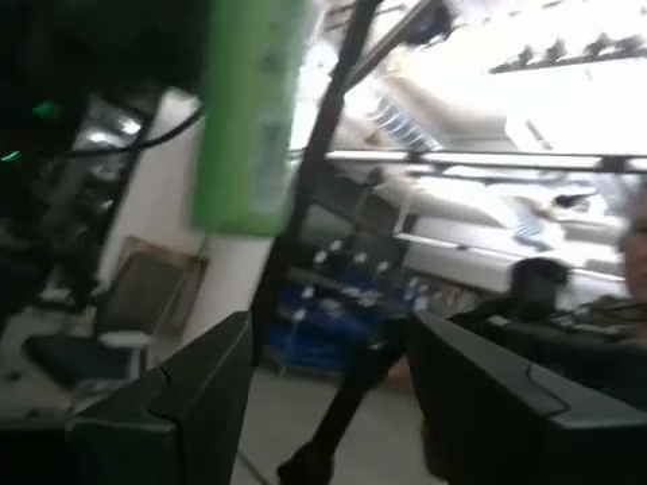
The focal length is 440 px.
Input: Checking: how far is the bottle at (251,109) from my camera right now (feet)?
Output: 0.4
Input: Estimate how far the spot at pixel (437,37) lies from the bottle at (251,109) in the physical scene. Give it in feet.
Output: 9.2
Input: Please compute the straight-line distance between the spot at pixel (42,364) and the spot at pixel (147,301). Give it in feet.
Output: 1.9
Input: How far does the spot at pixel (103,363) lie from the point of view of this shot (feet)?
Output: 7.1
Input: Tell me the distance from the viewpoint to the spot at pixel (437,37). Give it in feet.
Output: 8.5
